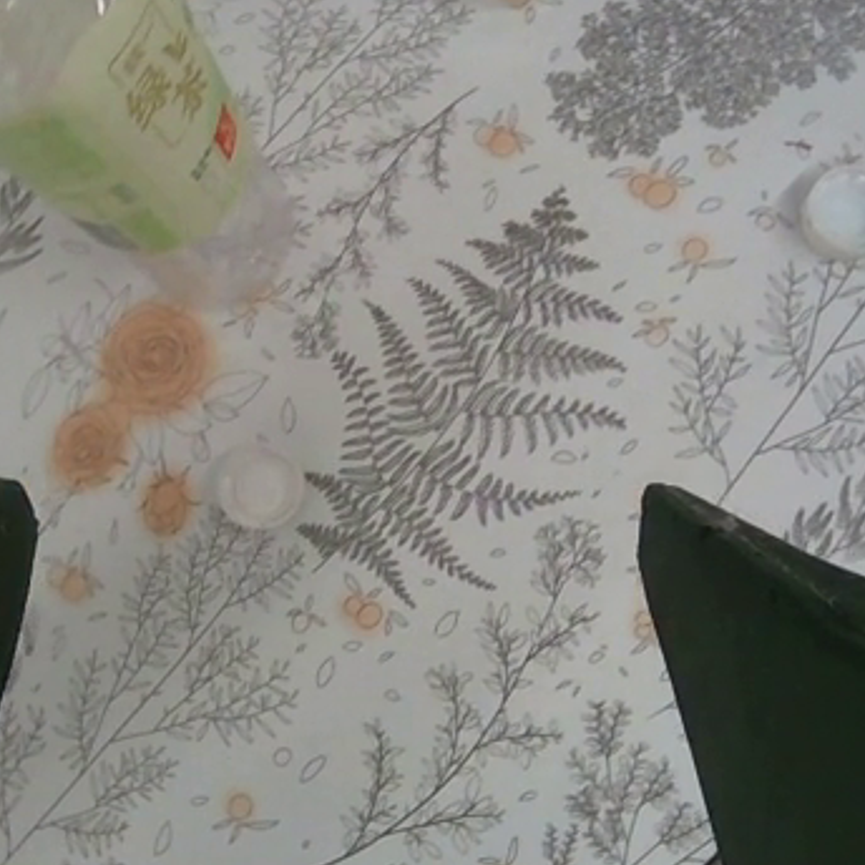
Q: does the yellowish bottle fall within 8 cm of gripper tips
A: No
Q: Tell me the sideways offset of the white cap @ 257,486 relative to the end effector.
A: Roughly 2.6 cm left for the white cap @ 257,486.
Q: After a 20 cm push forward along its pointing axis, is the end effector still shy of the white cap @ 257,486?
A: No
